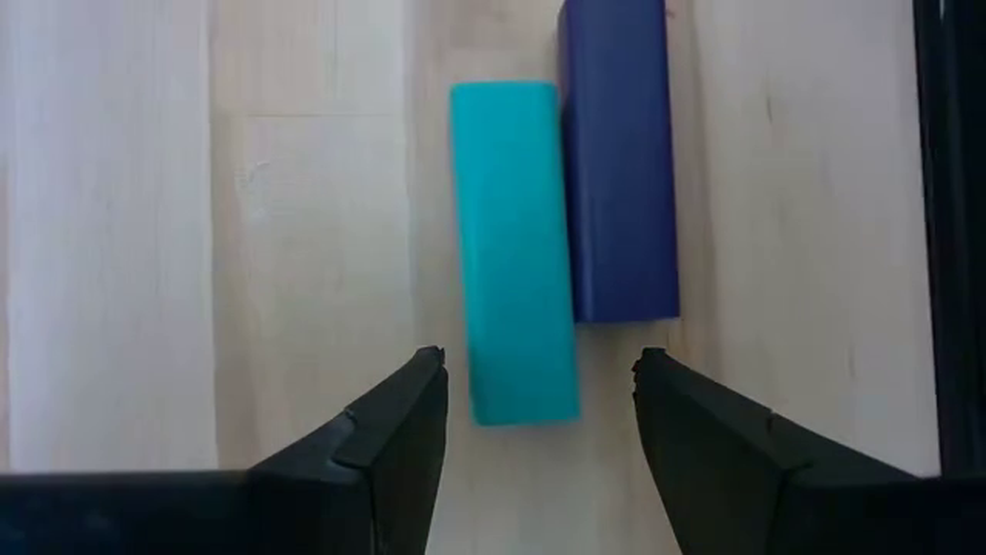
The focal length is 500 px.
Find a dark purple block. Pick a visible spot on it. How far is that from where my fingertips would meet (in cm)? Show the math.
Where the fingertips would meet: at (543, 369), depth ≈ 11.0 cm
Dark purple block: at (610, 30), depth ≈ 11.4 cm
Forward = object depth − fingertip depth = 11.4 − 11.0 = 0.4 cm
Right of the fingertips ≈ 1.6 cm
Down from the fingertips ≈ -7.7 cm
Total distance = √(forward² + right² + down²) = √(0.4² + 1.6² + (-7.7)²) = 7.9 cm
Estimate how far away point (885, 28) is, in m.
0.136
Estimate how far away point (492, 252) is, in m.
0.110
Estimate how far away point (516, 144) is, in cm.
11.1
